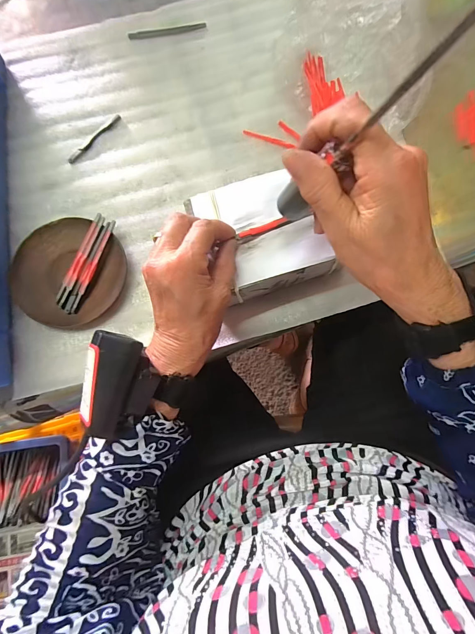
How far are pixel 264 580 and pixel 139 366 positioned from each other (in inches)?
6.02

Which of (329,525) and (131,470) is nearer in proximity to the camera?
(329,525)

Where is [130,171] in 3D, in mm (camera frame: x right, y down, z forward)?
(-122, -166, 376)

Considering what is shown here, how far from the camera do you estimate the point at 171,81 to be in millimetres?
397

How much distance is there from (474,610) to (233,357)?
74.8 centimetres

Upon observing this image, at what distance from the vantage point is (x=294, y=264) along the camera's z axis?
300mm

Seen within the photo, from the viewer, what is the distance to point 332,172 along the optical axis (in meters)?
0.187

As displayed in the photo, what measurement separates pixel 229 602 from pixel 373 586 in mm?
80

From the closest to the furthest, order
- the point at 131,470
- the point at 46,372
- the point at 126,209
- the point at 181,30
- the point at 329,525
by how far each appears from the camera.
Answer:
the point at 329,525
the point at 131,470
the point at 46,372
the point at 126,209
the point at 181,30

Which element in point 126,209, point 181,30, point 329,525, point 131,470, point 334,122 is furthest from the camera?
point 181,30

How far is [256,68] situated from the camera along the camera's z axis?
1.327 feet

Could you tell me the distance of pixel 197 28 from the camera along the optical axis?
41.0 cm

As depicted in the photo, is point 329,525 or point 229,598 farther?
point 329,525

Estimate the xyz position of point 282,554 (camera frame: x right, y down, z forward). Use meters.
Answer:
(0.029, 0.154, 0.214)

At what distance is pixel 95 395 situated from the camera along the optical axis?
22.0cm

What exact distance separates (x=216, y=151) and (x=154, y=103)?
0.098m

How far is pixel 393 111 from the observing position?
0.369 metres

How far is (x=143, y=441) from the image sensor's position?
0.807 feet

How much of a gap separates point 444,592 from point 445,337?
134 mm

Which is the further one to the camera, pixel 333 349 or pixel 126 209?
pixel 333 349

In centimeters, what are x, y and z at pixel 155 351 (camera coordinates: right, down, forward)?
(-6.5, 2.7, 26.1)

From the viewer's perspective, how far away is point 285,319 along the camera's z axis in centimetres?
34.5

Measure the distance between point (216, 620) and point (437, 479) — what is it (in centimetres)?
23.4
